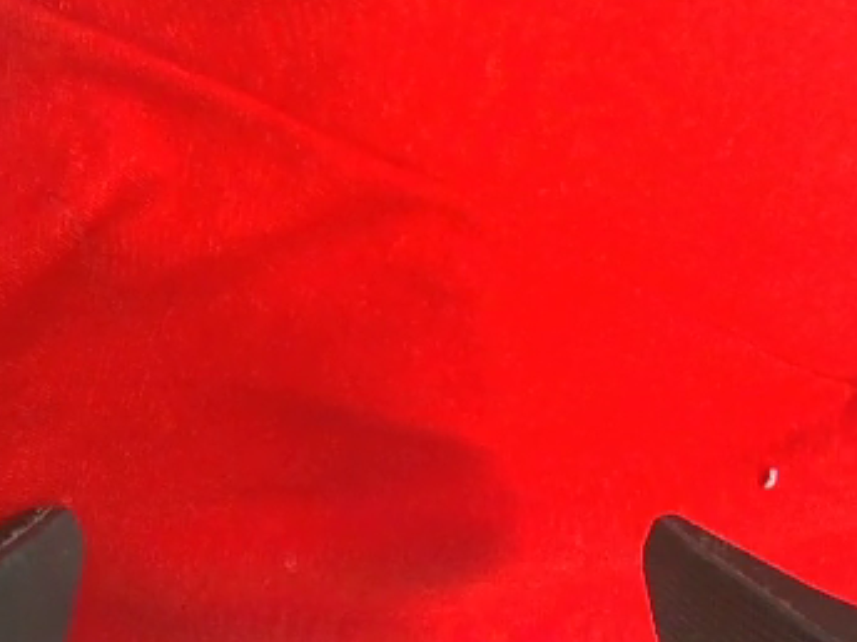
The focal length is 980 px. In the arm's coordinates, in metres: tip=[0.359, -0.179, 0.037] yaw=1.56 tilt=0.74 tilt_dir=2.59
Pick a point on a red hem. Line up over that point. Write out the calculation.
Red hem: at (332, 635)
Going straight down, the gripper lands at: (297, 492)
Offset right in the image ≈ 0.006 m
Offset up in the image ≈ -0.028 m
Image right, in the arm's axes = (cos(yaw), sin(yaw)) = (cos(1.56), sin(1.56)) = (0.011, 1.000)
Image up, in the arm's axes = (-sin(yaw), cos(yaw)) = (-1.000, 0.011)
Move = offset right * image right + offset up * image up = 0.006 * (0.011, 1.000) + (-0.028) * (-1.000, 0.011) = (0.028, 0.006) m
Goal = tip + move = (0.359, -0.179) + (0.028, 0.006) = (0.387, -0.173) m
Length of the move = sqrt(0.028^2 + 0.006^2) = 0.029 m
Lined up before the move (within 0.02 m)? 0.029 >= 0.02, so no
